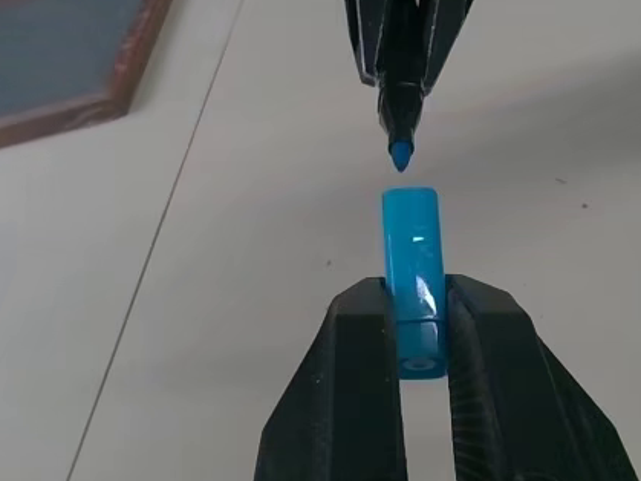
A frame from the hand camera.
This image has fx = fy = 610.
Has the spot at (139, 204) got more than 70 centimetres of space between it and the camera? Yes or no?
no
Range to the spot at (198, 16)? Give it in cm. Just the number.
51.3
Compute the depth of the spot at (60, 411) in camera coordinates. Give it in cm. Just the number.
26.4
depth of the spot at (49, 150)
Give it in cm. Just the number.
42.3
So how far away from us is the spot at (340, 446) in this picture? Give it in cm. Just the number.
6.2
I need the depth offset of the spot at (69, 127) relative to the spot at (482, 334), please. Give it in cm. Just the number.
35.6
